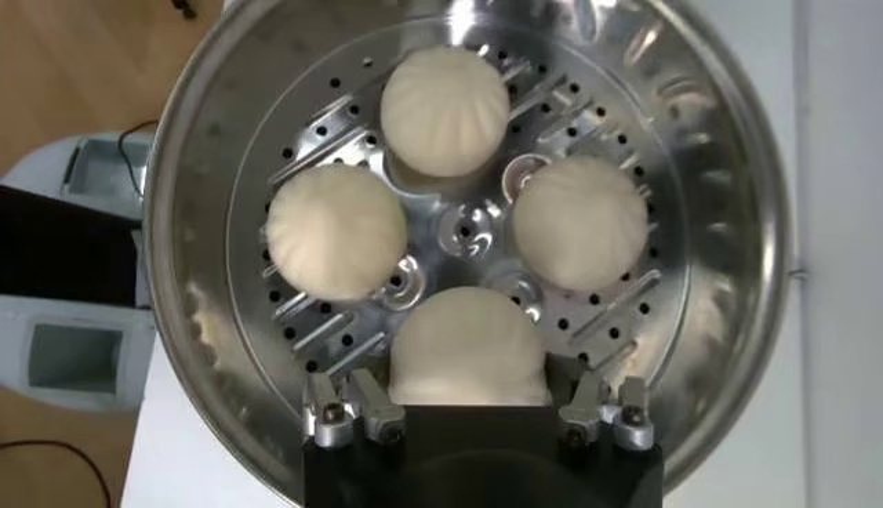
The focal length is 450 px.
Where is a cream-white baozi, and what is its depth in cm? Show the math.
Location: (335, 221)
Edge pixels: (268, 219), (405, 246)
Size in the image = sqrt((405 - 268)^2 + (246 - 219)^2) = 140 px
Physical size ≈ 7.5 cm
Distance from the camera = focal length * physical size / size in the image = 450 * 7.5 / 140 = 24.1 cm
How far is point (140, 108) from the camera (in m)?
1.177
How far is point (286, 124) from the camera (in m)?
0.282
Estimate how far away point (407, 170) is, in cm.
27.8
